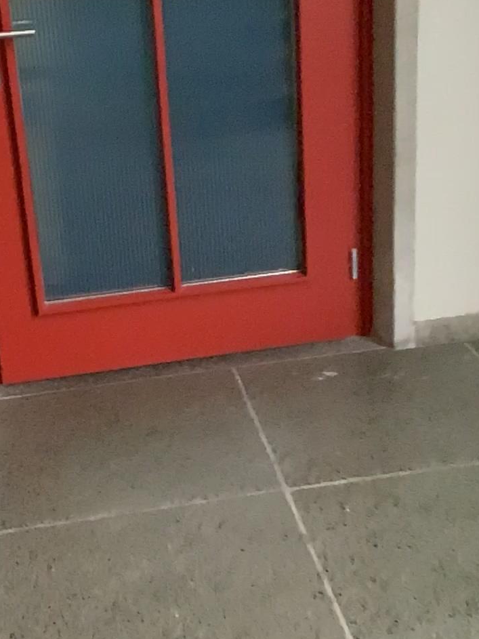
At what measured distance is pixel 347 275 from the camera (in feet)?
10.3

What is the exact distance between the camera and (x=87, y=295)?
302 centimetres

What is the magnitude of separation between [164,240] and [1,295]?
18.5 inches

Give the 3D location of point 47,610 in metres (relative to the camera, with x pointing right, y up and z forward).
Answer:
(-0.38, -0.57, 2.18)

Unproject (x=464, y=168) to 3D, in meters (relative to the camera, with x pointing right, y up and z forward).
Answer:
(0.63, 0.42, 3.04)

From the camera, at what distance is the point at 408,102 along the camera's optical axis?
2.92 metres

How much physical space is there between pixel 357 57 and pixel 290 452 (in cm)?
107

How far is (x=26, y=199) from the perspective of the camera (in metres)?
2.84

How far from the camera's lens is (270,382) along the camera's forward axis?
3021 mm

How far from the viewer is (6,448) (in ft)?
9.04

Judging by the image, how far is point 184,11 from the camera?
2756 millimetres

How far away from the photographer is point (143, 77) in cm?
280

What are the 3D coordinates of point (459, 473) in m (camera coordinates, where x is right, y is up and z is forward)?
(0.51, -0.36, 2.57)

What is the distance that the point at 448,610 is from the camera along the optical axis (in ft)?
7.01
